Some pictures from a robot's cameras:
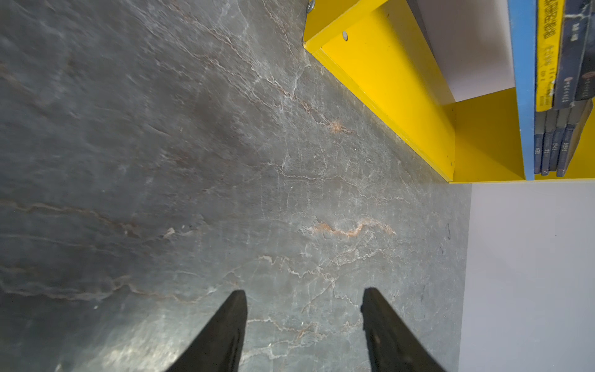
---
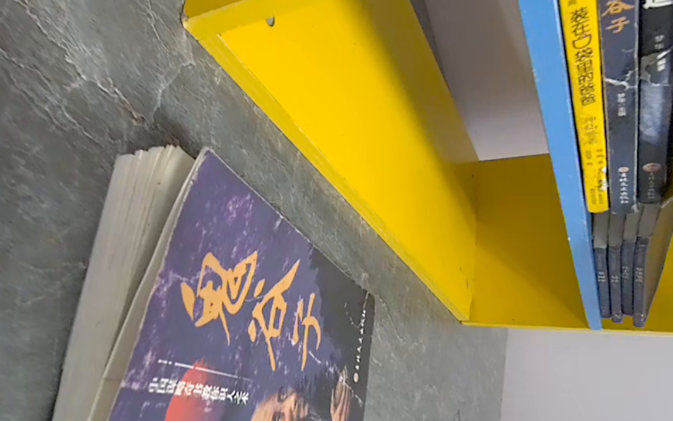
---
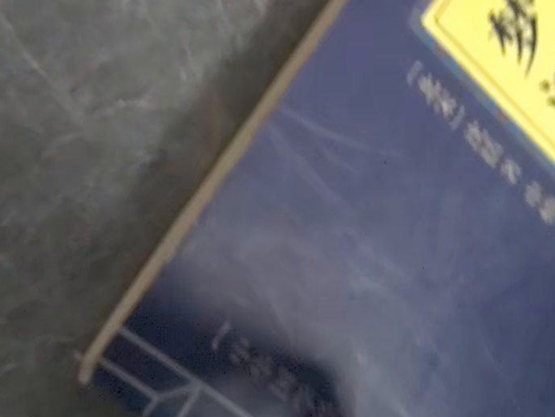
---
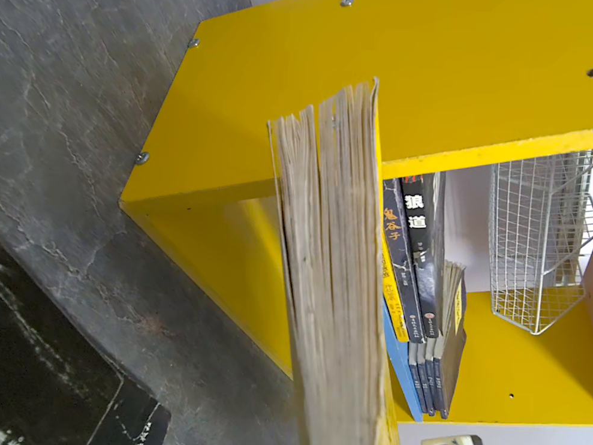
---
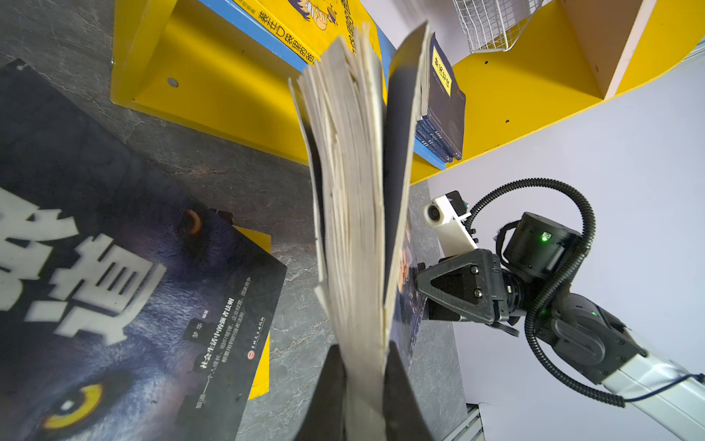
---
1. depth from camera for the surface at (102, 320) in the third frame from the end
around 10.0 cm
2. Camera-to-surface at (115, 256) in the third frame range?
around 10.1 cm
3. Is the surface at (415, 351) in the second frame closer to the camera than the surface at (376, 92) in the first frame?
no
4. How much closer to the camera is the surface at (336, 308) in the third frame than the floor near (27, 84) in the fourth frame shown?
11.7 cm
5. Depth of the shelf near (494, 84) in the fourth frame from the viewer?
around 20.7 cm
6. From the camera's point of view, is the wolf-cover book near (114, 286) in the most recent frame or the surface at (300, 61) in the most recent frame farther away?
the surface at (300, 61) in the most recent frame
